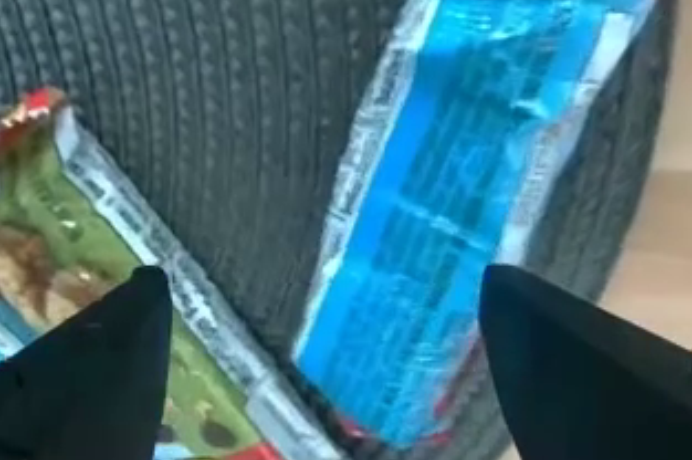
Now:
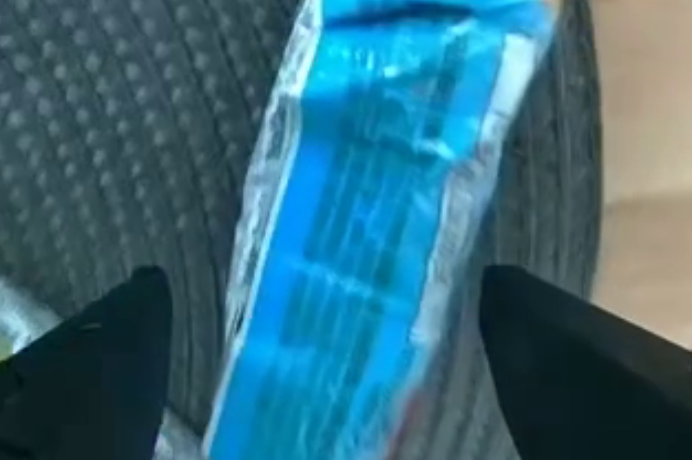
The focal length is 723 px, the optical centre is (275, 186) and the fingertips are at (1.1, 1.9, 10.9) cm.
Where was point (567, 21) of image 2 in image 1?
[658, 2]
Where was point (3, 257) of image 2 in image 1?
[100, 123]
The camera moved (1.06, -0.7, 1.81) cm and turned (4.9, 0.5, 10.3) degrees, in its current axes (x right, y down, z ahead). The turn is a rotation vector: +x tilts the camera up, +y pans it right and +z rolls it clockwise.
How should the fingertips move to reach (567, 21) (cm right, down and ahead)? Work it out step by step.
In image 1: (658, 2)
Lens distortion: too large to triangulate
Estimated depth: about 10.3 cm
Right of the camera = (x - centre x) * depth / focal length = (567 - 275) * 10.3 / 723 = 4.2 cm
Down from the camera = (y - centre y) * depth / focal length = (21 - 186) * 10.3 / 723 = -2.4 cm
Offset = (right, down, depth) - fingertips = (4.2, -2.4, 10.3) - (1.1, 1.9, 10.9) = (3.1, -4.3, -0.6) cm
Between the fingers? no
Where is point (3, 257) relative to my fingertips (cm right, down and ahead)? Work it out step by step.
In image 1: (100, 123)
Lens distortion: small
Corrected for the turn = (100, 123) rotated by (-4.9, -0.5, -10.3) degrees = (91, 217)
Shift in x = 91 - 3 = 88 px
Pixels from centre = 91 - 275 = -184 px
Depth = (focal length * move right - pixels from centre * move ahead) / shift = (723 * 1.06 - (-184) * 1.81) / 88 = (766.38 - (-333.04)) / 88 = 1099.42 / 88 = 12.5 cm
Right of the camera = (x - centre x) * depth / focal length = (3 - 275) * 12.5 / 723 = -4.7 cm
Down from the camera = (y - centre y) * depth / focal length = (257 - 186) * 12.5 / 723 = 1.2 cm
Offset = (right, down, depth) - fingertips = (-4.7, 1.2, 12.5) - (1.1, 1.9, 10.9) = (-5.8, -0.7, 1.6) cm
Between the fingers? no
